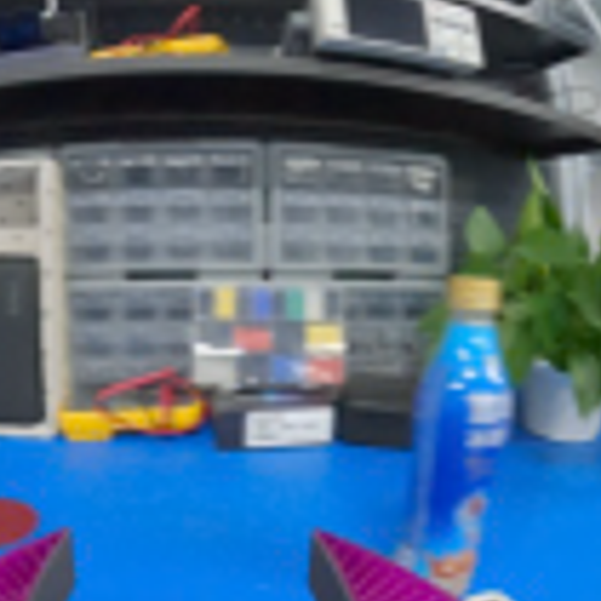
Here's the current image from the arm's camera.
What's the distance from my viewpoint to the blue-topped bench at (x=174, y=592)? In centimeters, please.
23.0 centimeters
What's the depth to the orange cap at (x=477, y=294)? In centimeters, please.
21.8 centimeters
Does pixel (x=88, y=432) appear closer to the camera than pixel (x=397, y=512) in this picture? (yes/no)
No
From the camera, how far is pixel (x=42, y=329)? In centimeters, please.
45.0 centimeters
